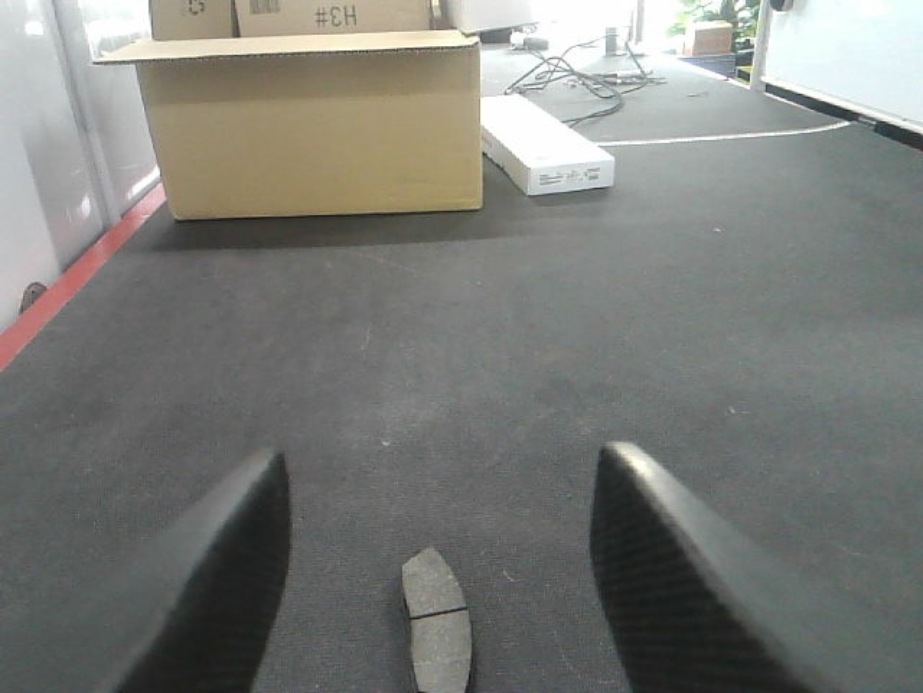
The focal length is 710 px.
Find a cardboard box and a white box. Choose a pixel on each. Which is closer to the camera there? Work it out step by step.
Cardboard box: at (356, 123), depth ≈ 97.4 cm
White box: at (545, 158), depth ≈ 111.3 cm
Depths: 97.4 < 111.3
Answer: cardboard box
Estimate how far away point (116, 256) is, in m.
0.942
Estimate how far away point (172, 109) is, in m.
0.963
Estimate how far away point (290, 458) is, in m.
0.539
